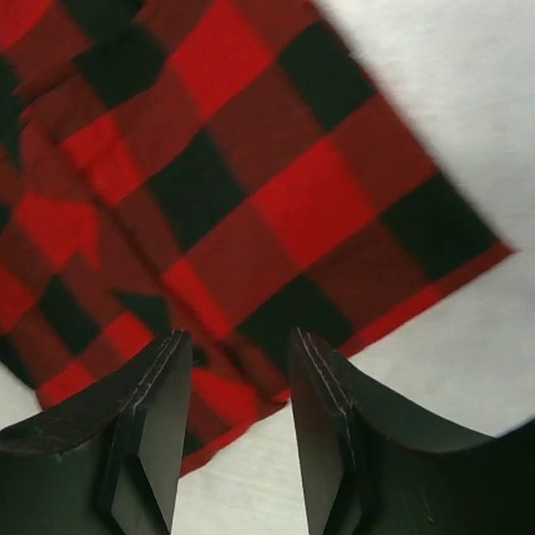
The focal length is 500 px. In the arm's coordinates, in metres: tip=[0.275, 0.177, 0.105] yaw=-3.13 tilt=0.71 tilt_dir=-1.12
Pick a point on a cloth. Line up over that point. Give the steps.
Cloth: at (197, 168)
Where the gripper would land: (299, 269)
Gap right in the image: about -0.052 m
Gap up in the image: about 0.046 m
Image right, in the arm's axes = (cos(yaw), sin(yaw)) = (cos(-3.13), sin(-3.13)) = (-1.000, -0.012)
Image up, in the arm's axes = (-sin(yaw), cos(yaw)) = (0.012, -1.000)
Move = gap right * image right + gap up * image up = -0.052 * (-1.000, -0.012) + 0.046 * (0.012, -1.000) = (0.053, -0.045) m
New position = tip + move = (0.275, 0.177) + (0.053, -0.045) = (0.328, 0.132) m
Distance to move = sqrt(0.053^2 + (-0.045)^2) = 0.070 m
Lined up already (within 0.02 m)? 0.070 >= 0.02, so no
